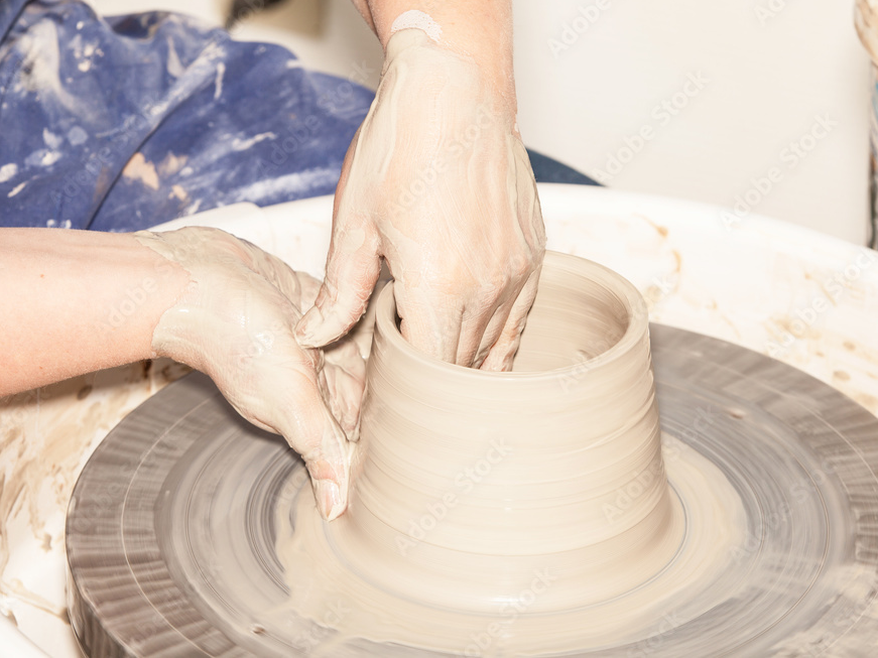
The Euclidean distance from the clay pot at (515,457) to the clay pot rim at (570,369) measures 1.8 inches.
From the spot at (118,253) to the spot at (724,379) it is 13.4 inches.
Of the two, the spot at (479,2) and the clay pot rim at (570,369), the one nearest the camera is the clay pot rim at (570,369).
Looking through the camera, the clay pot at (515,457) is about 27.3 inches away.
